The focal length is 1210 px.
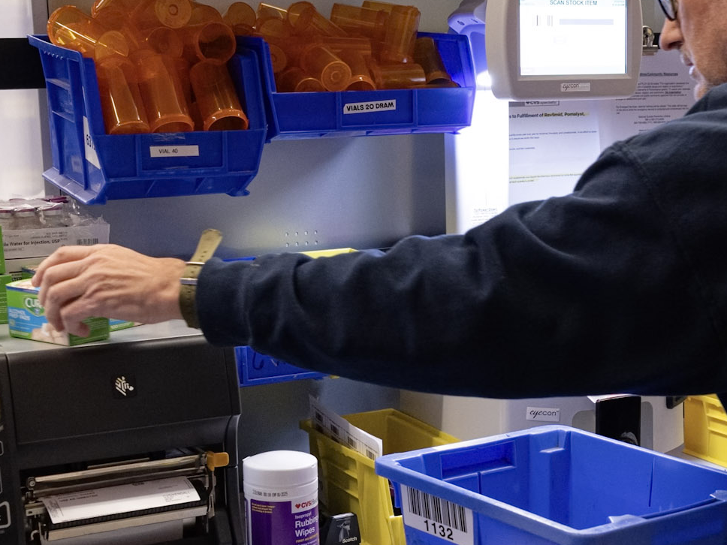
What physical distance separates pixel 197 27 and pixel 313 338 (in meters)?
0.79

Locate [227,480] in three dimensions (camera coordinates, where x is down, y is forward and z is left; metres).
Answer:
(0.30, 1.76, 0.20)

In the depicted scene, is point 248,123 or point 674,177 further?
point 248,123

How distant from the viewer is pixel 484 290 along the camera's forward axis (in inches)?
51.8

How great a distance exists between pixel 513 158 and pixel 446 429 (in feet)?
1.69

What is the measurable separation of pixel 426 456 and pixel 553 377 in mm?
544

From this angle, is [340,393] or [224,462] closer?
[224,462]

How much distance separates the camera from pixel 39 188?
217cm

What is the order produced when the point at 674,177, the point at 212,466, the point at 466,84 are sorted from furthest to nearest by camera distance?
the point at 466,84 → the point at 212,466 → the point at 674,177

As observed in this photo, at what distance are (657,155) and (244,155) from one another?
84 centimetres

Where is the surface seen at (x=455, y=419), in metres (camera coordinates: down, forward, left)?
(0.27, 2.22, -0.17)

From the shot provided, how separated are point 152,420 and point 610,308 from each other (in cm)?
69

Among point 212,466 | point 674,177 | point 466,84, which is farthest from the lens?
point 466,84

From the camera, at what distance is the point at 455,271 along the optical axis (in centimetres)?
134

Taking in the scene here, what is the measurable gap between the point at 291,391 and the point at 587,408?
55 cm

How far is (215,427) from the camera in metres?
1.74

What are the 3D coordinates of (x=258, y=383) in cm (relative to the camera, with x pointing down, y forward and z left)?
(20, 218, 19)

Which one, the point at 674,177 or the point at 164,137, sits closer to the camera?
the point at 674,177

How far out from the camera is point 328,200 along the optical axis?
2362 mm

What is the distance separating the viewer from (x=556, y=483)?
2.00 meters

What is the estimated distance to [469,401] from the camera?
217 cm

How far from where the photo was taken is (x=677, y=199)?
1.27 m

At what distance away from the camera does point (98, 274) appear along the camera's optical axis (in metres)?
1.53
